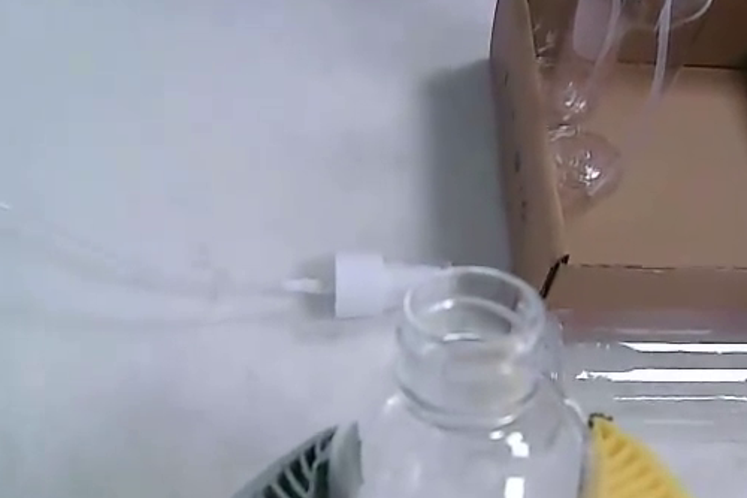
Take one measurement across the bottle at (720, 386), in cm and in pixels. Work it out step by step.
True span: about 3.7 cm
Endpoints: (717, 438), (724, 336)
Span in pixels = sqrt((724 - 717)^2 + (438 - 336)^2) = 102 px
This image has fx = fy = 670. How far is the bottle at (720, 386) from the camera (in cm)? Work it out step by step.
Depth = focal length * true span / span in pixels = 670 * 3.7 / 102 = 24.3 cm
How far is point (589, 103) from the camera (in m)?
0.289
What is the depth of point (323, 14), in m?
0.329
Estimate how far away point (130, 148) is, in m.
0.275
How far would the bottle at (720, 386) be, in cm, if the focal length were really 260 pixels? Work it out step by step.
Depth = focal length * true span / span in pixels = 260 * 3.7 / 102 = 9.4 cm
